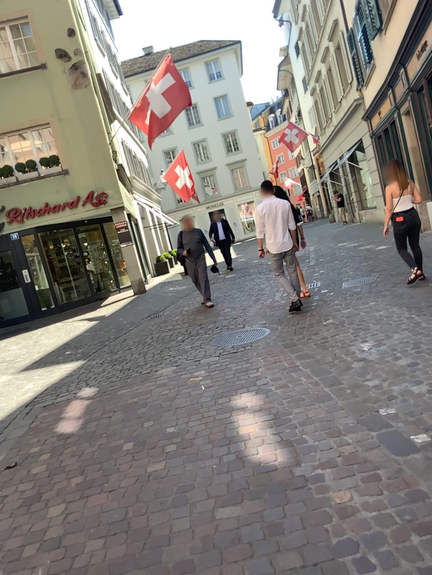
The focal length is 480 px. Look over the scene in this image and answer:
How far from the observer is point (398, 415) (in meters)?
2.83

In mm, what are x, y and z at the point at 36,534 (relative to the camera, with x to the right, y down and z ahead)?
(-925, 1275, 2447)

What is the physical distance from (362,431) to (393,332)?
6.17ft

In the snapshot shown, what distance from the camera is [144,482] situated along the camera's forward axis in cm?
270

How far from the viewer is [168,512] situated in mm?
2354

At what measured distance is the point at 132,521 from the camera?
2.35m

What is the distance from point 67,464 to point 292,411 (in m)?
1.55

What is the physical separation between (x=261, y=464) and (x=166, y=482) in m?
0.53

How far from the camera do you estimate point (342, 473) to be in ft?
7.74

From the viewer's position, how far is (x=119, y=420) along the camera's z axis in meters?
3.81

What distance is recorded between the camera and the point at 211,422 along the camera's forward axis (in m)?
3.34

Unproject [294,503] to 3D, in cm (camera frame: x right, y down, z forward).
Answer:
(36, 100, 220)

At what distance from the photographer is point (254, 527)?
2.09m

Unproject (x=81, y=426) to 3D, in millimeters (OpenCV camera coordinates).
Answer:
(-1102, 1146, 3881)

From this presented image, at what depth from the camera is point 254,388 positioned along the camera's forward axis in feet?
12.5
